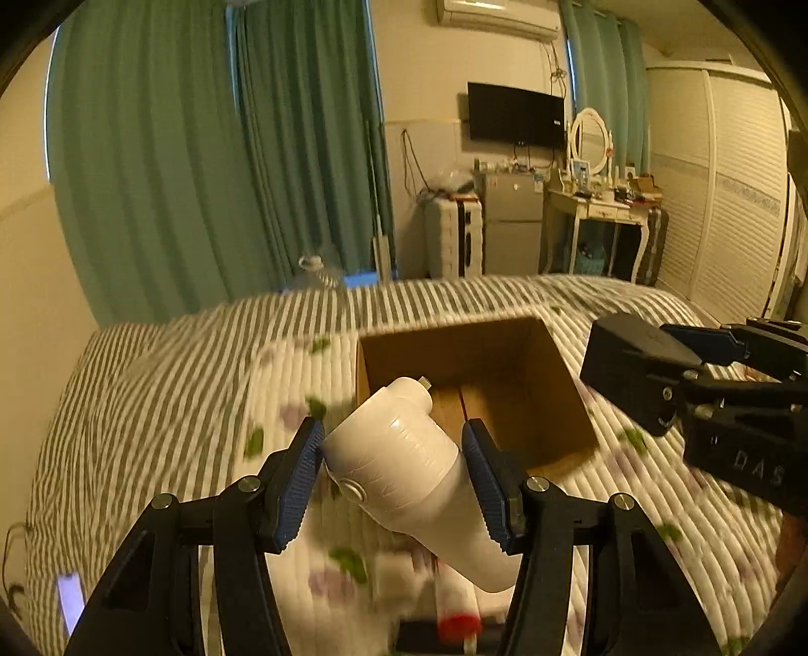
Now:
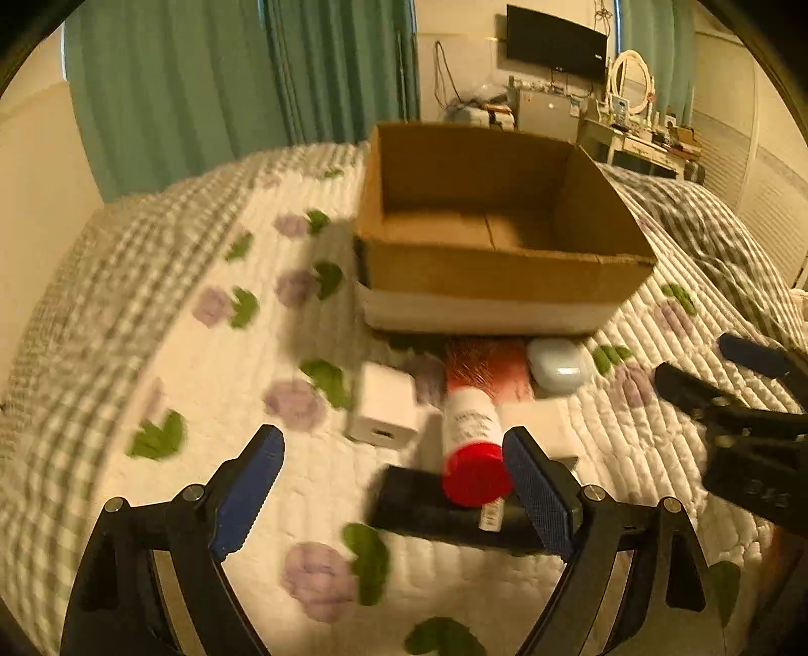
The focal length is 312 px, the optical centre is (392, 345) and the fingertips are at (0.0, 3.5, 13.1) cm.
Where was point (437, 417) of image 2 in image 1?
[431, 583]
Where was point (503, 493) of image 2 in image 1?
[475, 633]
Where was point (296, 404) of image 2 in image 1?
[332, 584]
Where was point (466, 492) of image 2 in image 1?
[452, 638]
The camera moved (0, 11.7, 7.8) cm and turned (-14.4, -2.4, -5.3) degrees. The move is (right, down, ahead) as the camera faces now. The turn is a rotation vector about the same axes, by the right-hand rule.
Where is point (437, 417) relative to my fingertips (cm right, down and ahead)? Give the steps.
Same point in image 1: (431, 583)
Lens distortion: too large to triangulate
Depth ~ 21.1 cm
Right of the camera = (x - centre x) * depth / focal length = (437 - 392) * 21.1 / 312 = 3.0 cm
Down from the camera = (y - centre y) * depth / focal length = (417 - 345) * 21.1 / 312 = 4.9 cm
From the fingertips = (right, down, depth) - fingertips = (3.0, 4.9, 21.1) - (0.0, 3.5, 13.1) = (3.0, 1.4, 8.0) cm
Between the fingers? no
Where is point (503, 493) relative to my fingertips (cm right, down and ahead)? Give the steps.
Same point in image 1: (475, 633)
Lens distortion: too large to triangulate
Depth ~ 13.9 cm
Right of the camera ~ 5.7 cm
Down from the camera ~ 7.6 cm
From the fingertips = (right, down, depth) - fingertips = (5.7, 7.6, 13.9) - (0.0, 3.5, 13.1) = (5.7, 4.1, 0.8) cm
Between the fingers? no
